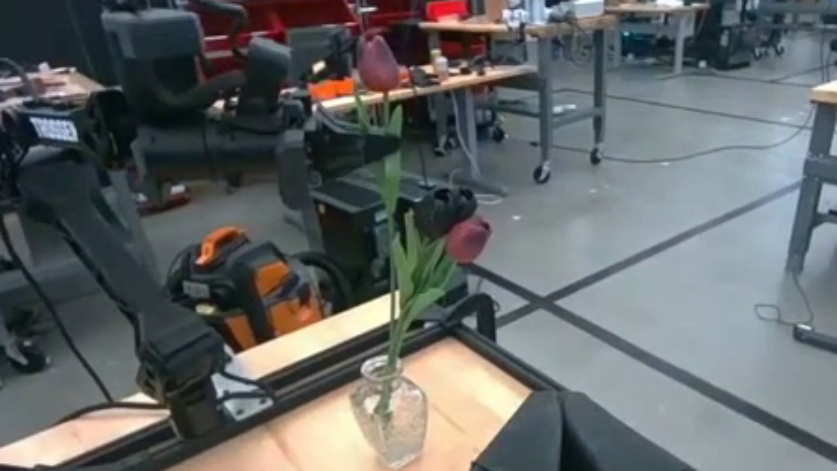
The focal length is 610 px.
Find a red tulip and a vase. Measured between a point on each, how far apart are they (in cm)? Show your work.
Red tulip: at (469, 236), depth: about 53.3 cm
Vase: at (385, 397), depth: about 65.9 cm
Offset across the image: about 18.8 cm
Depth offset = 65.9 - 53.3 = 12.6 cm
Distance = sqrt(offset across the image^2 + depth offset^2) = sqrt(18.8^2 + 12.6^2) = 22.6 cm
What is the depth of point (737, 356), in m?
2.307
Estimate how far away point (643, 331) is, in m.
2.496
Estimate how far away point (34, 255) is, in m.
2.683
